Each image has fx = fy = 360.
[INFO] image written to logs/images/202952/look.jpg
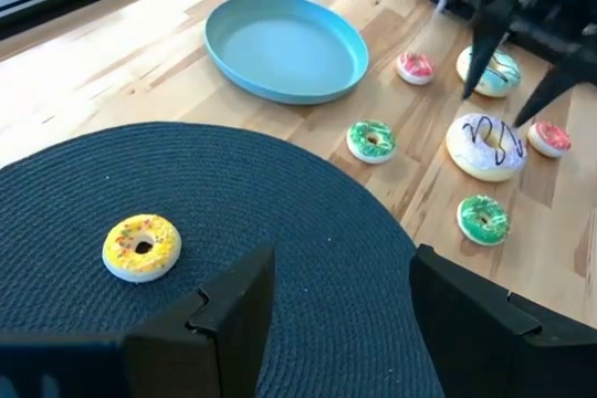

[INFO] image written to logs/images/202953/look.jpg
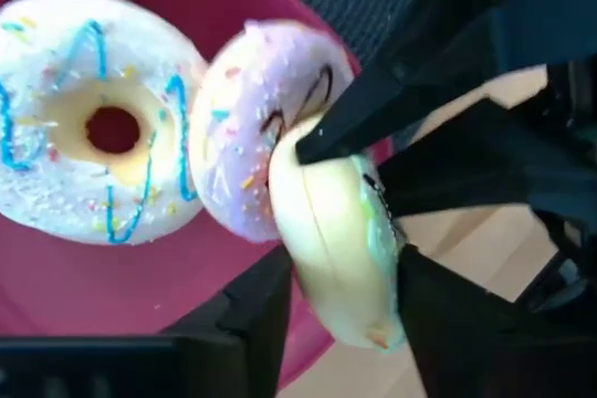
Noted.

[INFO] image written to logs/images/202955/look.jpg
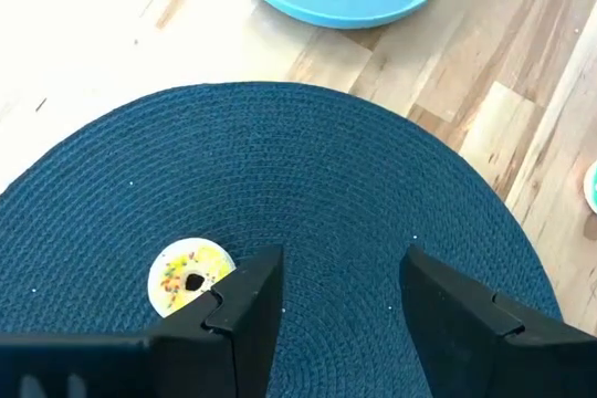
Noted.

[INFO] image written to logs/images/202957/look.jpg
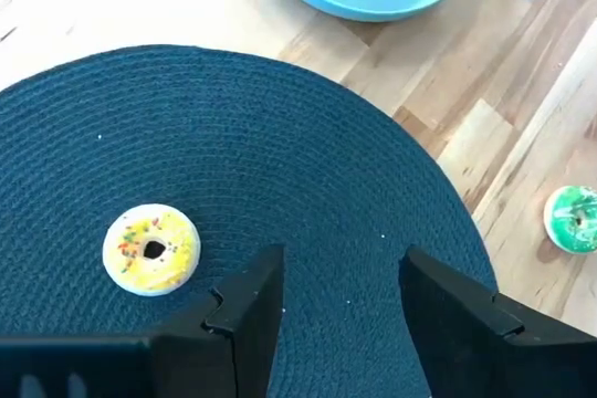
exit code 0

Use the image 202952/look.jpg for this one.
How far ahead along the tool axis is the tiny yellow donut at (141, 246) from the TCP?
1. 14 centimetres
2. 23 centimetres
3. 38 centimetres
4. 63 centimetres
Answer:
1
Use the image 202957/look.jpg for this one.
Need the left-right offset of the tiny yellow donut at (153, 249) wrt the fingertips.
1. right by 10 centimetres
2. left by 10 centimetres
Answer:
2
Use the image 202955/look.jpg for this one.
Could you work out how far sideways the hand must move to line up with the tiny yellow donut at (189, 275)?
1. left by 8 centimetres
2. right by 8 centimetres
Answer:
1
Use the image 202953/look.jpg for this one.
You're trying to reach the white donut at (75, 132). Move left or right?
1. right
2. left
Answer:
2
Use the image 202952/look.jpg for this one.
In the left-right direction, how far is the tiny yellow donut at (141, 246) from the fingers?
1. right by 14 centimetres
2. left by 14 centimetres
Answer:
2
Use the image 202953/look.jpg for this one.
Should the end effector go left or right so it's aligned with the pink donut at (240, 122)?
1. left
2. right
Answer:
1
